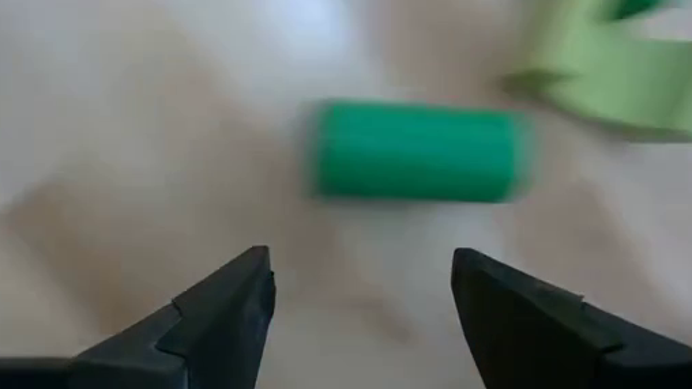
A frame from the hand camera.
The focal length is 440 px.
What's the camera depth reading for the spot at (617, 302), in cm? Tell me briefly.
From where the picture was taken, the spot at (617, 302) is about 17.1 cm away.
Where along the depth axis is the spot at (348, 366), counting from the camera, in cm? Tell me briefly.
From where the picture was taken, the spot at (348, 366) is about 15.9 cm away.
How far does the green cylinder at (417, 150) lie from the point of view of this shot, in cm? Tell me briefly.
The camera sees the green cylinder at (417, 150) at a depth of 12.4 cm.
